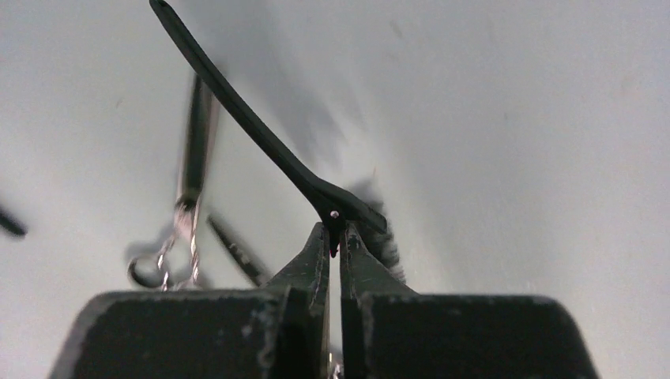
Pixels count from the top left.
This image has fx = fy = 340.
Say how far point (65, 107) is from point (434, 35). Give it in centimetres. Somewhere around 17.3cm.
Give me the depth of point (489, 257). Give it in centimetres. That's 17.3cm.
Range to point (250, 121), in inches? Its depth is about 5.4in.
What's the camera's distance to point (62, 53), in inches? 6.0in.
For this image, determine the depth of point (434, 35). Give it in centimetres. Roughly 13.2cm.
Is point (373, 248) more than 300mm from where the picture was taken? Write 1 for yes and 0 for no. 0
